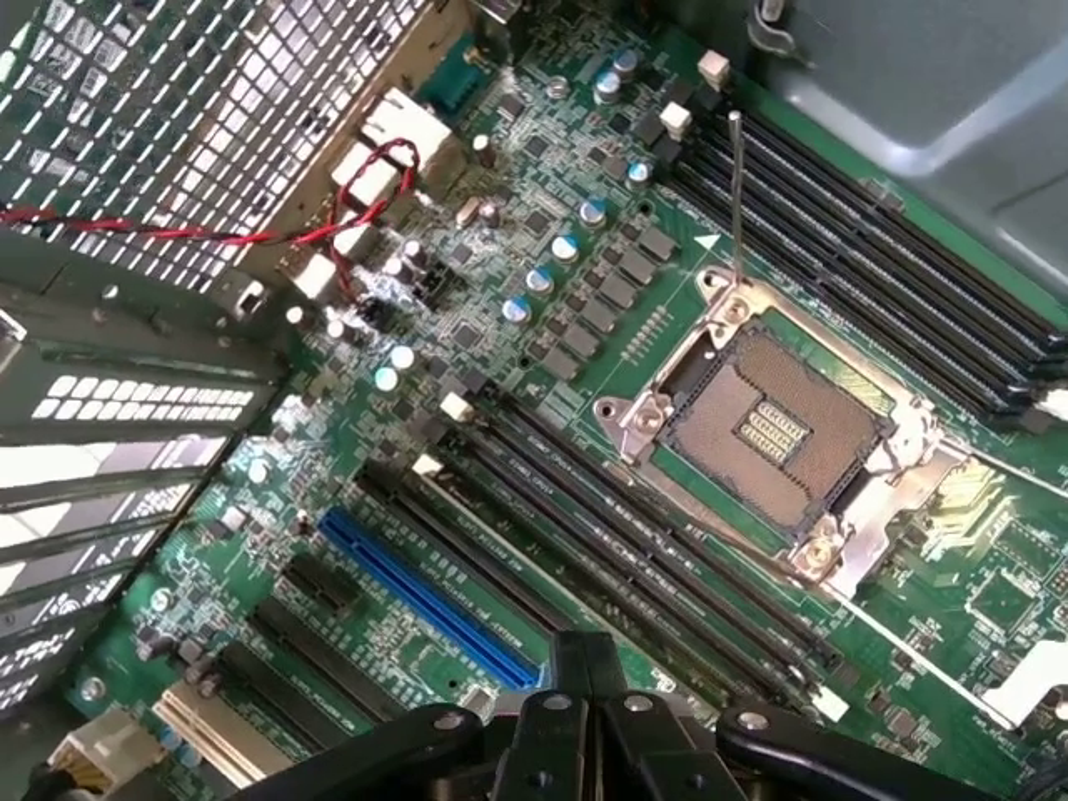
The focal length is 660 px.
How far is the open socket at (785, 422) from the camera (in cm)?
22.0
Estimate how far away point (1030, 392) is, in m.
0.201
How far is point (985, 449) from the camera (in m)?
0.212
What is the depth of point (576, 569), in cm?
22.1
